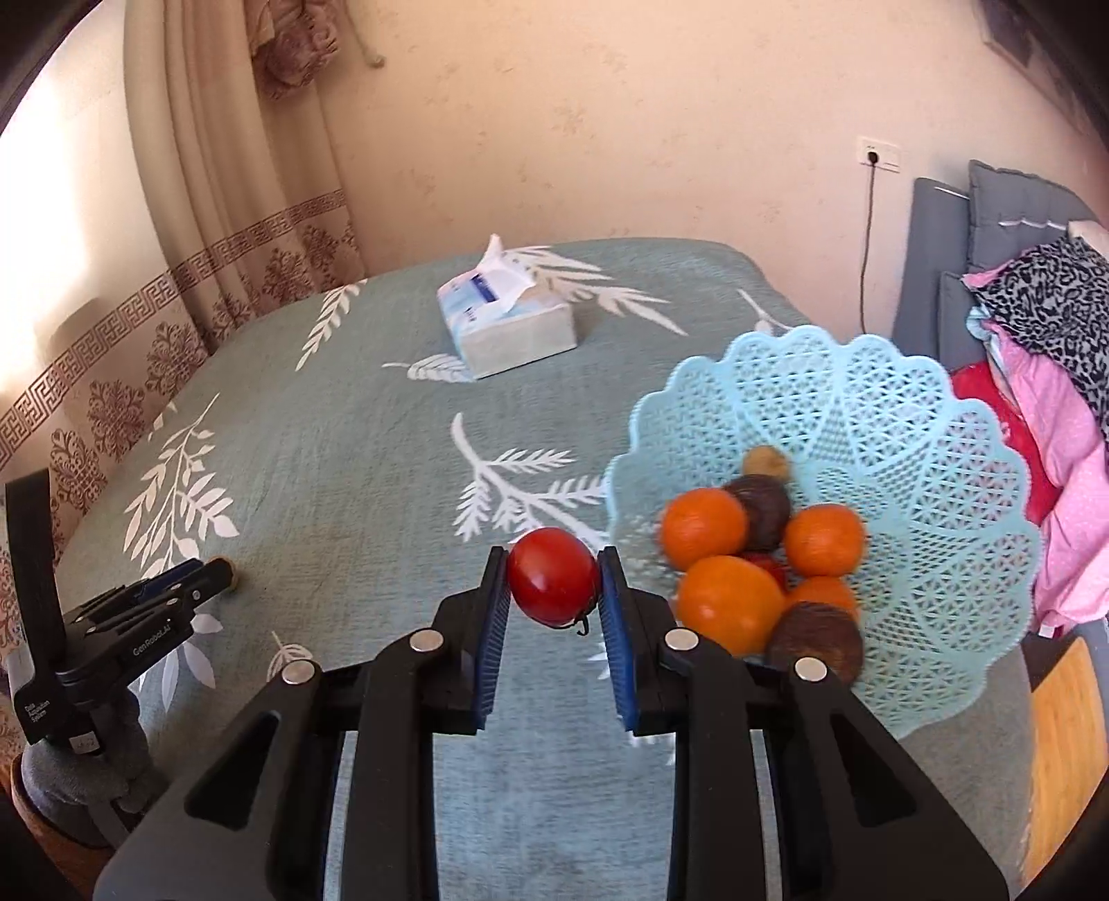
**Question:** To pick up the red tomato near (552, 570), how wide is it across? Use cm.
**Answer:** 2.7

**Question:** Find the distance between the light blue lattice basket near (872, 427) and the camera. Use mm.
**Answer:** 198

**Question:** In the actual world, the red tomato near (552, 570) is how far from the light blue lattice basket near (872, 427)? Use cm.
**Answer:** 21.4

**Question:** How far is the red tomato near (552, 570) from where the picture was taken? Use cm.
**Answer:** 10.8

